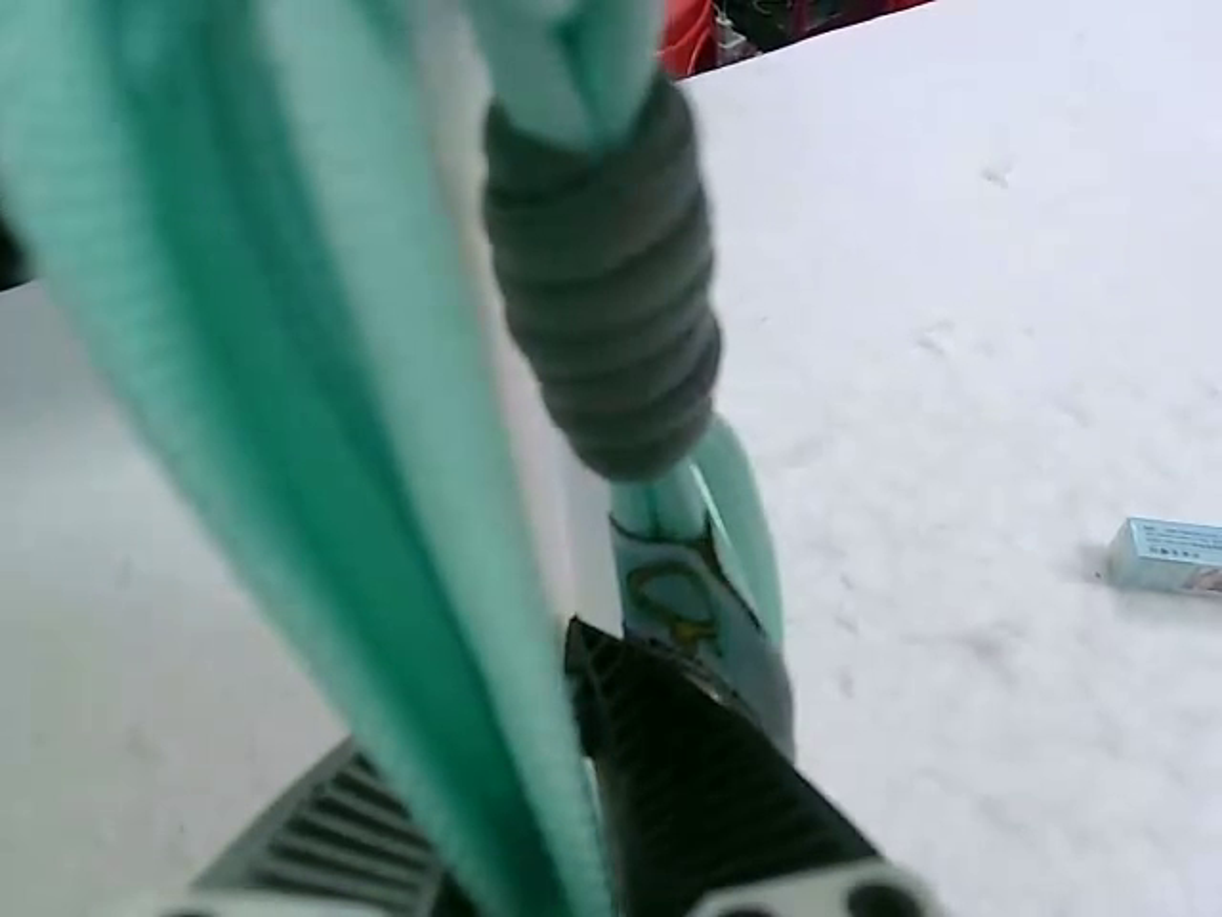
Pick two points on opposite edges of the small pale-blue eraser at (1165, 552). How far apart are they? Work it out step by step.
Physical size ~ 2.2 cm
Edges: (1161, 593), (1169, 521)
Size in pixels = sqrt((1169 - 1161)**2 + (593 - 521)**2) = 72 px
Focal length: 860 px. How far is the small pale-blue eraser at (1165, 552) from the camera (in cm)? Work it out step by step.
Distance = focal length * physical size / size in pixels = 860 * 2.2 / 72 = 26.3 cm
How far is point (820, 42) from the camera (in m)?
0.498
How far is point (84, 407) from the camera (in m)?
0.342
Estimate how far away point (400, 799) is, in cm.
8.4
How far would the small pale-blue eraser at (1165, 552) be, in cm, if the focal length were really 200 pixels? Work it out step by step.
Distance = focal length * physical size / size in pixels = 200 * 2.2 / 72 = 6.1 cm
